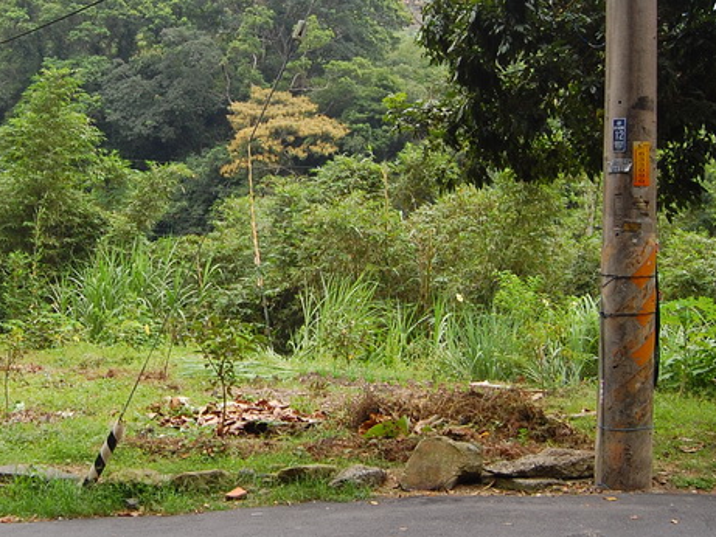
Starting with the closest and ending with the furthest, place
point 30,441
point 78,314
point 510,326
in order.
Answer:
point 30,441 < point 510,326 < point 78,314

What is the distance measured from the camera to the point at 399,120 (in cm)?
1029

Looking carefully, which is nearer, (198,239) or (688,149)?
(688,149)

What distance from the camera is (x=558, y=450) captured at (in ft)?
25.6

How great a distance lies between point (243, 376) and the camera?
12.3 m

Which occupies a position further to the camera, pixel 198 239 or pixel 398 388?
pixel 198 239

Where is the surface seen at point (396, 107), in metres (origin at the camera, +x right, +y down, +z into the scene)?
(0.37, -1.61, 10.36)

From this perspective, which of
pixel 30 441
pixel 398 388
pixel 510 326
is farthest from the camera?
pixel 510 326

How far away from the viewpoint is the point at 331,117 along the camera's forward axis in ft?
145

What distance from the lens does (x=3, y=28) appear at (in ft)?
154

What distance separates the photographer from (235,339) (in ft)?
32.1

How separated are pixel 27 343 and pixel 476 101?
8750mm

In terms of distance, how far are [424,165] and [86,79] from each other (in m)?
32.0

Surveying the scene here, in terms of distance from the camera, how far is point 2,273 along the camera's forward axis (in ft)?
70.1

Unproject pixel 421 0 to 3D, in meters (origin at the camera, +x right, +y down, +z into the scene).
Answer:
(0.59, -2.57, 9.98)

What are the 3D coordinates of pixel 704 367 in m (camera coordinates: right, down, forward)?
(3.58, 1.03, 11.48)

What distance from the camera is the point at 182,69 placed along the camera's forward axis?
46.4 meters

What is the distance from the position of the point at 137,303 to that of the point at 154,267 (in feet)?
4.25

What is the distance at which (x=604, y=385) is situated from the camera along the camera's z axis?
7432mm

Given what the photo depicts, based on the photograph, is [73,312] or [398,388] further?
[73,312]

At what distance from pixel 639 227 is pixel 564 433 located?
2119mm

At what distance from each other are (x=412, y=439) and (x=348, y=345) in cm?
623

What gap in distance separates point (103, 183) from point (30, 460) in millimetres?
16214
